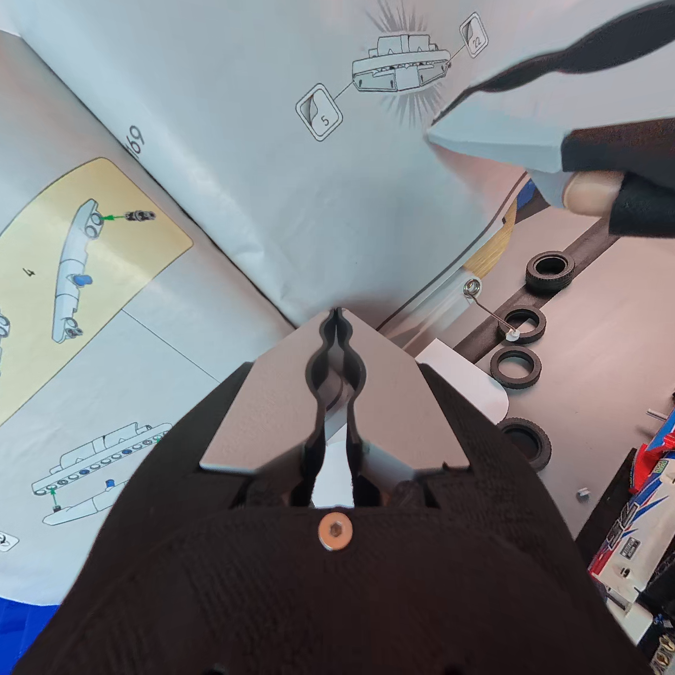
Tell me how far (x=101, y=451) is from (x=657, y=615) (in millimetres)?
299

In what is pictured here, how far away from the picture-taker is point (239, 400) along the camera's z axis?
0.267 ft

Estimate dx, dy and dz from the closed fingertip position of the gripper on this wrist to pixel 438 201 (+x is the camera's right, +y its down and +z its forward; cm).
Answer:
(5.6, -6.0, 0.3)

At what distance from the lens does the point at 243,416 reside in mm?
76

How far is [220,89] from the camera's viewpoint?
11.3cm

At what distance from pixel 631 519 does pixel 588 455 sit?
5.7 centimetres

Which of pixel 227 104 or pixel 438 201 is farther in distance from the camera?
pixel 438 201

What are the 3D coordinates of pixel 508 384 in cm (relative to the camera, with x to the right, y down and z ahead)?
(16.7, 4.6, 27.6)

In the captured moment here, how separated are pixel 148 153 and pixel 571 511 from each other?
13.54 inches

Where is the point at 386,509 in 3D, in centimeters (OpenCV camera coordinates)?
(0.9, 3.2, 5.3)

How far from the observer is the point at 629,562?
165 mm

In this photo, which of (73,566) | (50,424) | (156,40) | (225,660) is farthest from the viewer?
(73,566)

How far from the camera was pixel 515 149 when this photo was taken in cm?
9.9

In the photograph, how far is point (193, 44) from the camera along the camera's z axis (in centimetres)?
10.8

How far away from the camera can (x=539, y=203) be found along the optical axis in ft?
1.206

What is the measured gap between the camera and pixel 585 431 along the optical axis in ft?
0.782

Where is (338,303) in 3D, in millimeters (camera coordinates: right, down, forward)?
(1, -18, 152)

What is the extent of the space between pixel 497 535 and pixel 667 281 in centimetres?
36.8

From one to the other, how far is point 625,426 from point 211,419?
1.023 ft

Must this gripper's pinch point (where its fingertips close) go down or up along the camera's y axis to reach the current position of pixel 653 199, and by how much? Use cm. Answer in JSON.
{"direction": "up", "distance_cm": 2.6}

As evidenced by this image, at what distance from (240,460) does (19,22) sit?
0.535 feet

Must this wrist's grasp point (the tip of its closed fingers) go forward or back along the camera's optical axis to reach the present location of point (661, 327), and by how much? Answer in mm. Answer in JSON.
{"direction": "forward", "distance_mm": 100}

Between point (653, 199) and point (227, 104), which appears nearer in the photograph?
point (653, 199)

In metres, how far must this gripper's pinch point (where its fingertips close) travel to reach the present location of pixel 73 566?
0.200

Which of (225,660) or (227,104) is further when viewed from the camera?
(227,104)

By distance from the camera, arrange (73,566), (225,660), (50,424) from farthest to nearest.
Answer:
1. (73,566)
2. (50,424)
3. (225,660)

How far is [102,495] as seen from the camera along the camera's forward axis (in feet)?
0.474
